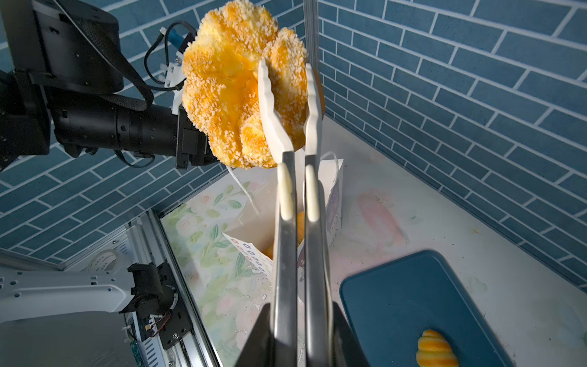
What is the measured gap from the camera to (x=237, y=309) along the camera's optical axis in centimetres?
51.8

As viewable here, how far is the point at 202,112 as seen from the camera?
16.6 centimetres

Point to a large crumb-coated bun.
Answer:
(232, 87)

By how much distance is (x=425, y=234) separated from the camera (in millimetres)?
553

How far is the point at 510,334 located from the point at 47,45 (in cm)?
80.2

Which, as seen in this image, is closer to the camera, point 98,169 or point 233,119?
point 233,119

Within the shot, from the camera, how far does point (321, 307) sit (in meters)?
0.066

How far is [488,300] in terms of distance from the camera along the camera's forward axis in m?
0.454

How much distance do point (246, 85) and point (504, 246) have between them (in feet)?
2.290

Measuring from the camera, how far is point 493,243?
0.520m

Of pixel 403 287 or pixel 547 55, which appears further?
pixel 403 287

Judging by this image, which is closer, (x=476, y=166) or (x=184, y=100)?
(x=184, y=100)

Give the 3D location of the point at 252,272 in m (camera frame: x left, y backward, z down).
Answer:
(0.110, -0.564, 0.227)

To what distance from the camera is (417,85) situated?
0.529 meters

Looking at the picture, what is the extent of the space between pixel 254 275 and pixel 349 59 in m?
0.653

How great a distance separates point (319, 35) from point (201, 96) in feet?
2.222

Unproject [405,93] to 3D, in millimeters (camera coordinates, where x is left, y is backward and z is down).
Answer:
(-297, -565, -223)

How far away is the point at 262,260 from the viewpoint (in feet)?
1.119
